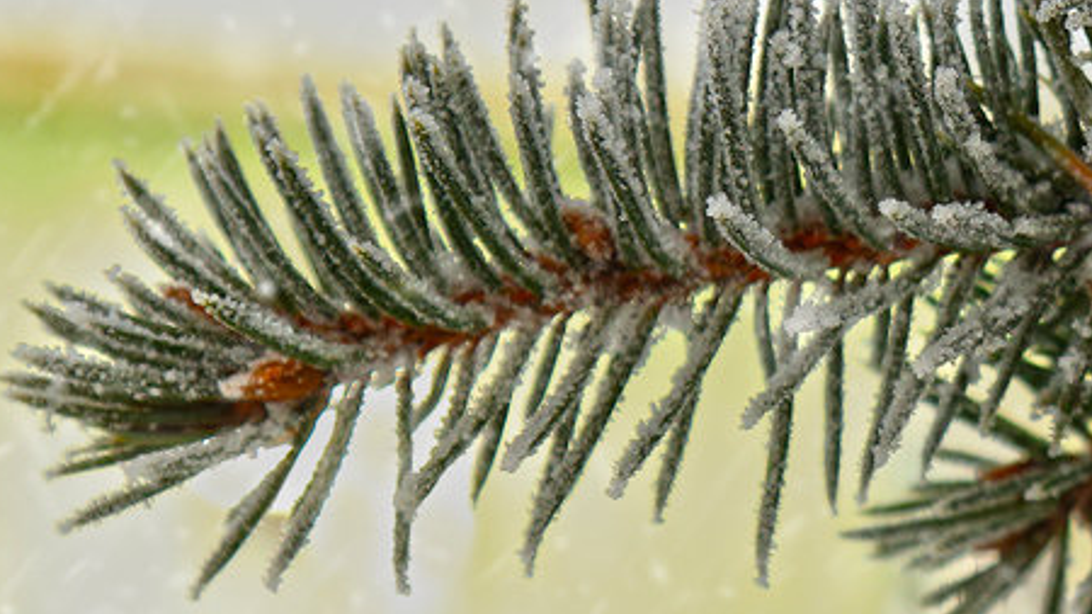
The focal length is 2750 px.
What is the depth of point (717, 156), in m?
0.235
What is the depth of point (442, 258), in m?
0.237
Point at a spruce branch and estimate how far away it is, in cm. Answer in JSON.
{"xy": [620, 253], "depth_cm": 23.9}
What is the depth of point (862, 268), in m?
0.241
